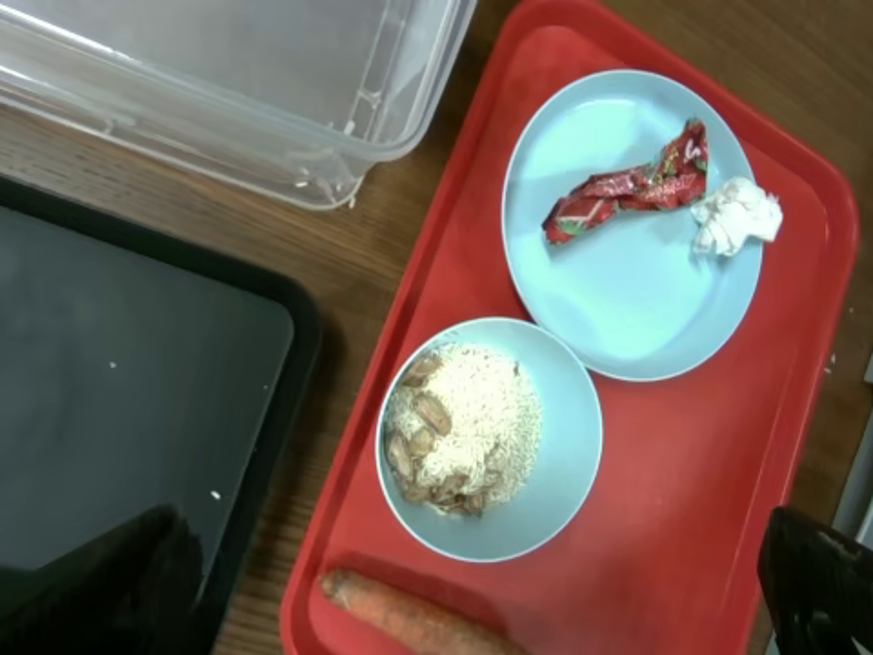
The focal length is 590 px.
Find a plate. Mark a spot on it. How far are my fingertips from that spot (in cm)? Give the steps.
Where the fingertips would meet: at (473, 538), depth ≈ 9.5 cm
Plate: at (642, 302), depth ≈ 37.0 cm
Forward = object depth - fingertip depth = 37.0 - 9.5 = 27.5 cm
Right of the fingertips ≈ 10.3 cm
Down from the fingertips ≈ -5.0 cm
Total distance = √(forward² + right² + down²) = √(27.5² + 10.3² + (-5.0)²) = 29.8 cm
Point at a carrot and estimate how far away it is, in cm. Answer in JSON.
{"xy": [399, 617], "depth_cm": 29.6}
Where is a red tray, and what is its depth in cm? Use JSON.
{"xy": [637, 584], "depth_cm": 37.3}
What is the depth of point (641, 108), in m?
0.36
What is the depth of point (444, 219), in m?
0.32
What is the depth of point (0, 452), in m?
0.25
